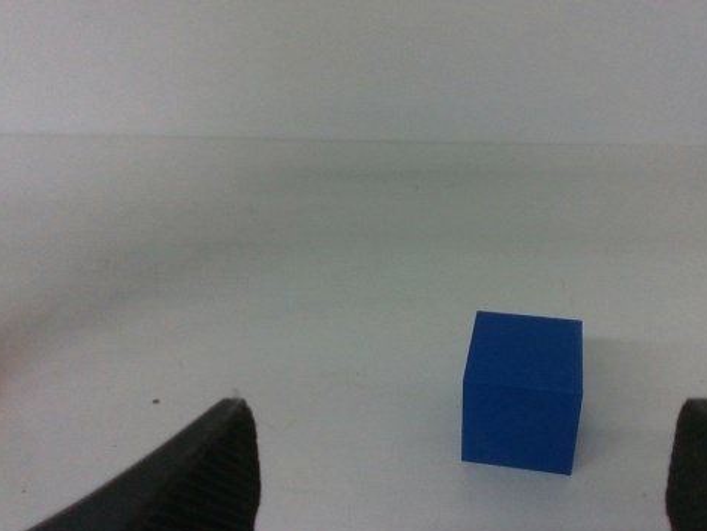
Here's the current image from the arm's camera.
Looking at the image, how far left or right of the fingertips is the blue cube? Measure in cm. 3 centimetres right.
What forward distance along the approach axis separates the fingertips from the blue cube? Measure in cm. Approximately 14 centimetres.
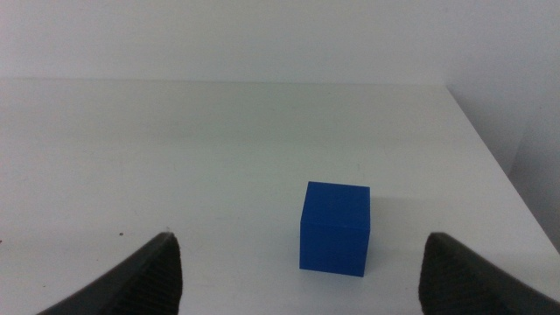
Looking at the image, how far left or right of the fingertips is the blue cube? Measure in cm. 3 centimetres right.
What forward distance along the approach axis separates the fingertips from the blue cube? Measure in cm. Approximately 14 centimetres.
